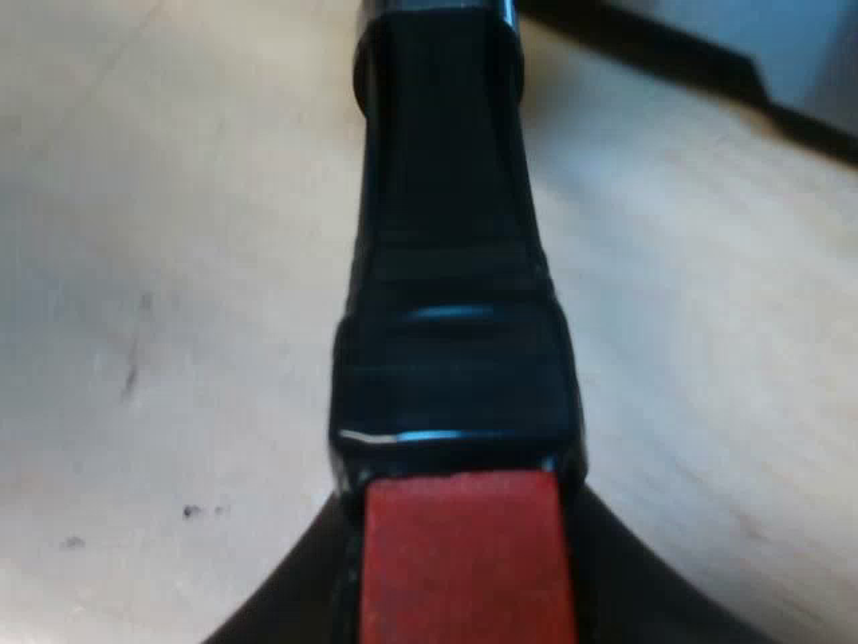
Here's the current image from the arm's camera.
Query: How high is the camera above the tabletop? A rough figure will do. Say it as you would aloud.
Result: Nineteen centimetres.
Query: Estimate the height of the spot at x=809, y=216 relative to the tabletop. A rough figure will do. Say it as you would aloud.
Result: Zero centimetres.
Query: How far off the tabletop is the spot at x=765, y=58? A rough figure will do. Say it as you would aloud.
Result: Three centimetres.
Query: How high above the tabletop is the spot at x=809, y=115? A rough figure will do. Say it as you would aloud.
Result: Two centimetres.
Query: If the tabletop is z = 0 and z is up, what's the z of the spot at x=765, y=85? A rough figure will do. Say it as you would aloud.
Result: Two centimetres.
